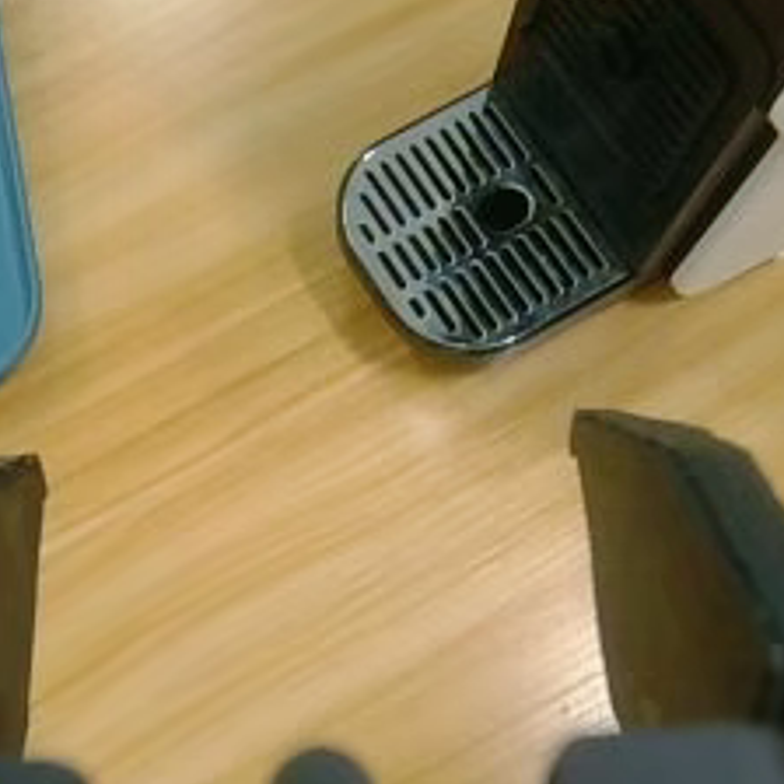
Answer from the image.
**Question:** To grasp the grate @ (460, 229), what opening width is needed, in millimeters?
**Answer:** About 69 millimeters.

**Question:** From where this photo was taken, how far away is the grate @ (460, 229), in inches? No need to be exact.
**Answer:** About 13 inches.

